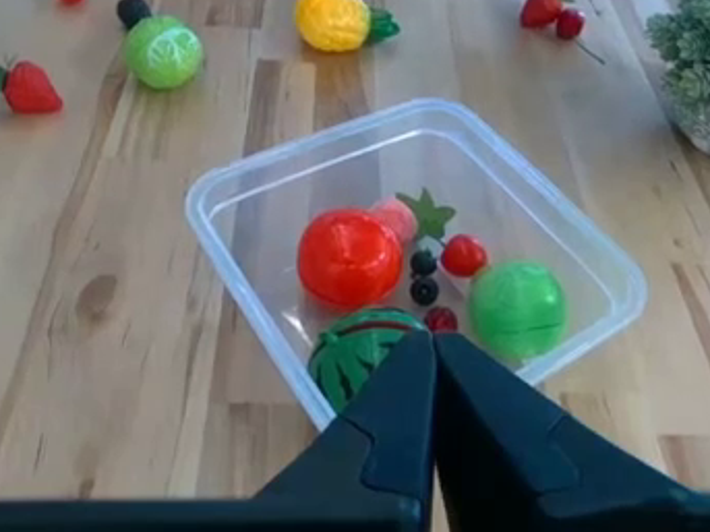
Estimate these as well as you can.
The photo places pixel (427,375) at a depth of 86 millimetres.
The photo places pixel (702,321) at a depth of 388 millimetres.
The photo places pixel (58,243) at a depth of 379 millimetres.
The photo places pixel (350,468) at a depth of 63 millimetres.
